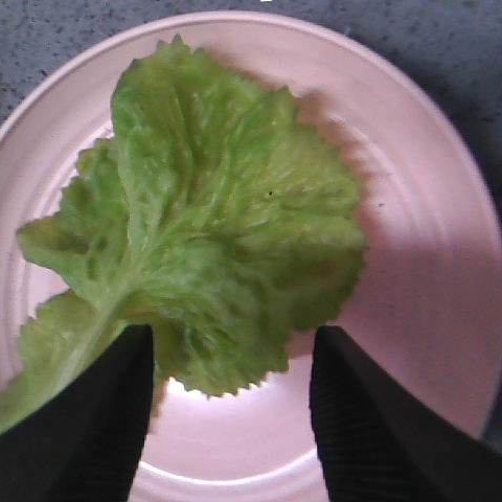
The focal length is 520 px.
How much more must the gripper move forward for its fingers to be level with the round pink plate at 427,309, in inches?
2.0
To center the gripper on the round pink plate at 427,309, go left or right?
right
